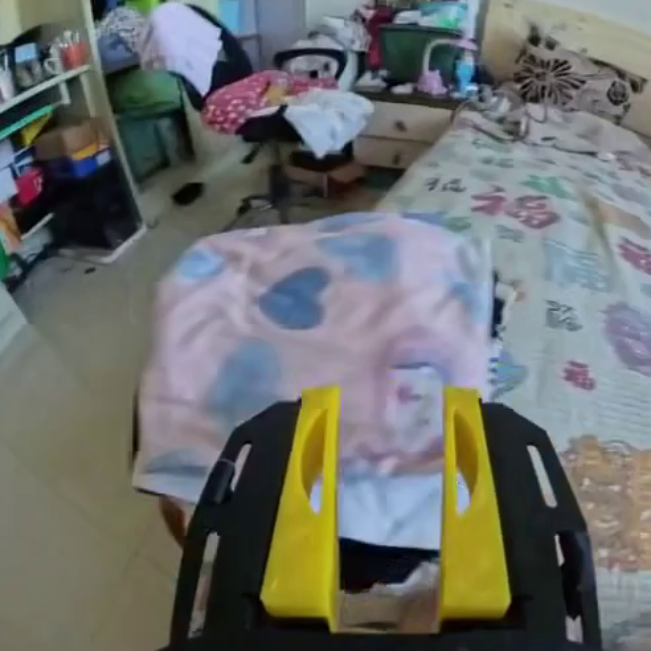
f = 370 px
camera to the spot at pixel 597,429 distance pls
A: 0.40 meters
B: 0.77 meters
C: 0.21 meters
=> A
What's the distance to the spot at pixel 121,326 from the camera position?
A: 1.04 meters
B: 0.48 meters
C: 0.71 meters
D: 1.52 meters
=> D
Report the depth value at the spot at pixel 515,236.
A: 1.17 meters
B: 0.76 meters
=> B
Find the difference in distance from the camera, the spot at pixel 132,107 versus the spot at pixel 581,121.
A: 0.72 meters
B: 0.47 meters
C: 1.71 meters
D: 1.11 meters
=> B
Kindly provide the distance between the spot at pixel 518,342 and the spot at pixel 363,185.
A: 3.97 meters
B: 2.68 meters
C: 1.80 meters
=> C
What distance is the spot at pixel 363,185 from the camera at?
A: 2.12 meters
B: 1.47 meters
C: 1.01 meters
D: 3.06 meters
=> A
